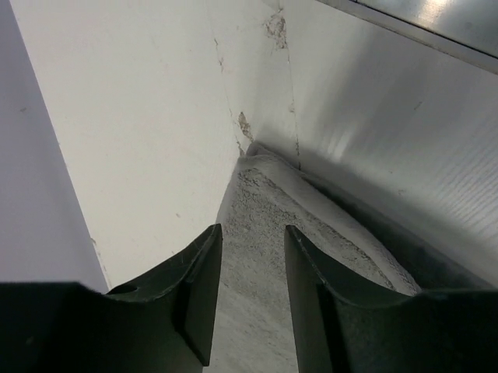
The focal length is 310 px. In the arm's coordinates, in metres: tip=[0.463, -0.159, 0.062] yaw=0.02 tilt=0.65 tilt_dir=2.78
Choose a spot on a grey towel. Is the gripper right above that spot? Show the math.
Grey towel: at (268, 197)
Where the gripper would land: (291, 189)
Gap right in the picture ~ -0.020 m
Gap up in the picture ~ -0.021 m
Picture right, in the arm's axes = (cos(yaw), sin(yaw)) = (cos(0.02), sin(0.02)) = (1.000, 0.020)
Picture up, in the arm's axes = (-sin(yaw), cos(yaw)) = (-0.020, 1.000)
Move = gap right * picture right + gap up * picture up = -0.020 * (1.000, 0.020) + (-0.021) * (-0.020, 1.000) = (-0.020, -0.021) m
Target = tip + move = (0.463, -0.159) + (-0.020, -0.021) = (0.443, -0.180) m
Length of the move = sqrt((-0.020)**2 + (-0.021)**2) = 0.029 m
Lined up (within 0.02 m)? 0.029 >= 0.02, so no
